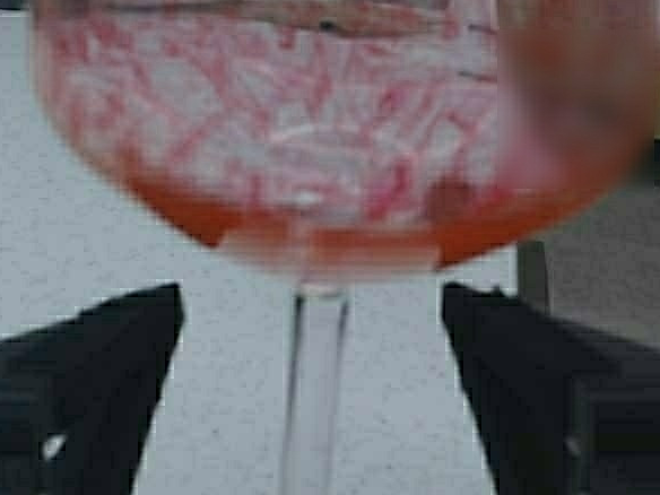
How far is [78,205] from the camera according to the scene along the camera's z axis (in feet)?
1.241

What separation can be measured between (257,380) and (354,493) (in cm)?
6.1

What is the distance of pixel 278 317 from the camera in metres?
0.296

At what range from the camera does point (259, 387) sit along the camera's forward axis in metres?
0.256

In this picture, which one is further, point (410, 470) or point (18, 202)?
point (18, 202)

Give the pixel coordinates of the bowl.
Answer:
(330,116)

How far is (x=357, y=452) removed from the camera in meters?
0.229

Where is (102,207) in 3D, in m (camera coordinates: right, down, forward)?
(-0.115, -0.020, 0.377)

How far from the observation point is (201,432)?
0.234 meters

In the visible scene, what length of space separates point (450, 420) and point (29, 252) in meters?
0.201

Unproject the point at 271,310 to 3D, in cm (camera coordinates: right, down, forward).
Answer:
(-2.3, 2.5, 30.0)

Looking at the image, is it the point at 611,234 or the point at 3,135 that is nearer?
the point at 3,135

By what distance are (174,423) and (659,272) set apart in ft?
7.360

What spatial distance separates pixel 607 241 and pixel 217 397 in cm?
235.3

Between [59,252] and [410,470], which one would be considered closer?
[410,470]

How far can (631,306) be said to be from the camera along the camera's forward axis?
6.726ft

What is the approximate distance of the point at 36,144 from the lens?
0.451 meters

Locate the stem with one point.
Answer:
[313, 410]

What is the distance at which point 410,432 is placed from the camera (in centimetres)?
23.9
